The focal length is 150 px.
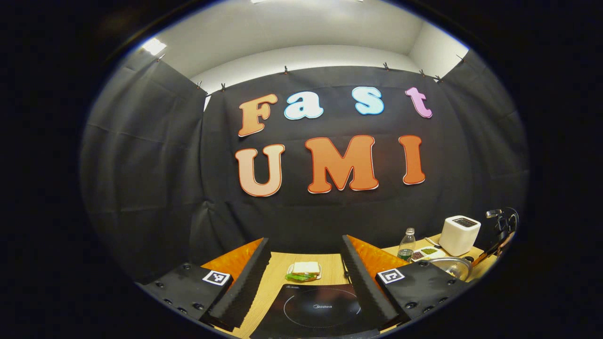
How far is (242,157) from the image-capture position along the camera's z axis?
87.7 cm

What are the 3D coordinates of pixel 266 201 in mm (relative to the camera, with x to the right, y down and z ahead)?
(-197, 202, 825)

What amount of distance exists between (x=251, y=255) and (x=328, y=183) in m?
0.675

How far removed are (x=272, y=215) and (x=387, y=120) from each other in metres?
0.891

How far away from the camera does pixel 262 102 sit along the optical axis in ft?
2.949

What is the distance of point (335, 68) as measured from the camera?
82.5cm

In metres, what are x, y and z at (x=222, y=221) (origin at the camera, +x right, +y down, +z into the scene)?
(-0.524, 0.383, 0.845)

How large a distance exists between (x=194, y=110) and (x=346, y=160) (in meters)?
1.149

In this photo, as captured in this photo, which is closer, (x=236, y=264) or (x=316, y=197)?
(x=236, y=264)

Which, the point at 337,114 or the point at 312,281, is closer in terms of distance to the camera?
the point at 312,281

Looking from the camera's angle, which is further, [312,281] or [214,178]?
[214,178]

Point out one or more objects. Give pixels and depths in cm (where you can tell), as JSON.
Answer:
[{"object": "pot", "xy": [450, 268]}, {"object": "sandwich", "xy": [304, 270], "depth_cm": 46.7}, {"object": "cooktop", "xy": [315, 310]}]

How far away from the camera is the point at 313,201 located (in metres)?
0.766

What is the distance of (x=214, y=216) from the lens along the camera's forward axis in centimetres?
83.6

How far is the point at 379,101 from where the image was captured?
724mm

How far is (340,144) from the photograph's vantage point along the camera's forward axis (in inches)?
29.77

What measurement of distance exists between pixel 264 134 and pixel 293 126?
0.187m

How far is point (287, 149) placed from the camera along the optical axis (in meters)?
0.821
